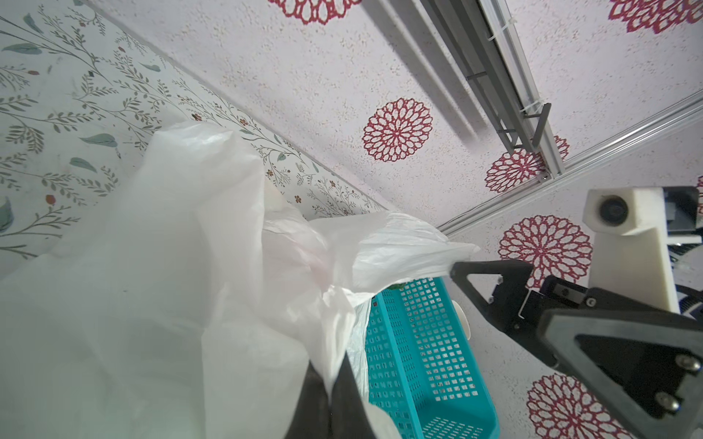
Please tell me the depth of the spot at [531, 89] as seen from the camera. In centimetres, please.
50.3 cm
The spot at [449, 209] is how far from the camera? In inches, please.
34.1 in
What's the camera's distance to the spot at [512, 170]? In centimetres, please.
74.1 cm
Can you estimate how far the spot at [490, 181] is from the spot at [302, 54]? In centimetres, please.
66.2 cm
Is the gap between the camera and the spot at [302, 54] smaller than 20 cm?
No
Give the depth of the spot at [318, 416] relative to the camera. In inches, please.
2.4 in
